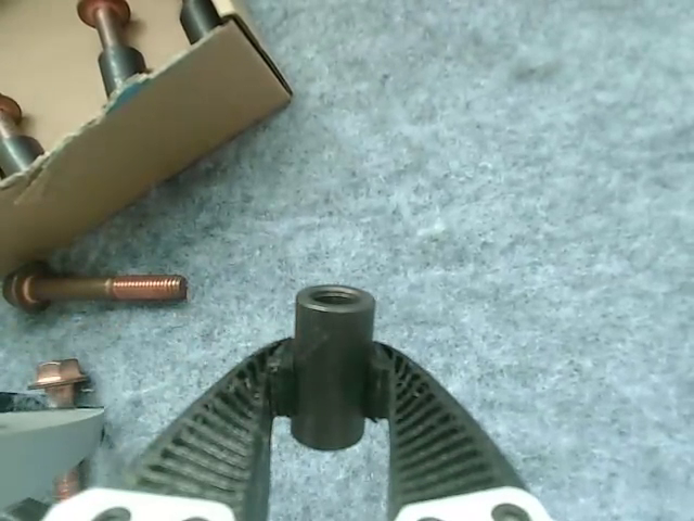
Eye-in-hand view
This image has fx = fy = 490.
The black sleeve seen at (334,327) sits 0.11 meters from the camera.
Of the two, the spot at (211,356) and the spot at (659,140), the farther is the spot at (211,356).
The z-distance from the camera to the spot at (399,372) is 0.11 meters.
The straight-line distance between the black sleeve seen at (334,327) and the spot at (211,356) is 0.10 meters.
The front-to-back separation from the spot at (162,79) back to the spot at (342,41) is 0.04 meters.
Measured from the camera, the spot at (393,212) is 0.18 meters away.
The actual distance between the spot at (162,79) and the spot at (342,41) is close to 0.07 meters.
